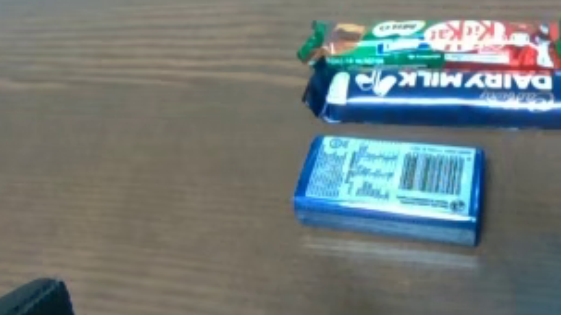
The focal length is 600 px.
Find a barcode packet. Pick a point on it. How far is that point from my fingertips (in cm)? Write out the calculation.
Where the fingertips would meet: at (337, 314), depth: about 9.5 cm
Barcode packet: at (398, 188), depth: about 24.9 cm
Ahead = object depth - fingertip depth = 24.9 - 9.5 = 15.4 cm
Right of the fingertips: about 2.4 cm
Down from the fingertips: about 0.2 cm
Total distance = sqrt(ahead^2 + right^2 + down^2) = sqrt(15.4^2 + 2.4^2 + 0.2^2) = 15.6 cm
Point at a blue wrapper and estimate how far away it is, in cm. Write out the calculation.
Pixel: (398, 95)
Edges: (454, 71), (454, 125)
Size in pixels = 125 - 71 = 54 px
Real size: about 2.6 cm
Distance = focal length * real size / size in pixels = 600 * 2.6 / 54 = 28.9 cm
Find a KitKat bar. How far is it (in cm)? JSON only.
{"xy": [436, 45], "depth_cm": 31.2}
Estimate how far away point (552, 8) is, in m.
0.35
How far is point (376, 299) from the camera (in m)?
0.24
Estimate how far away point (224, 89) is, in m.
0.34
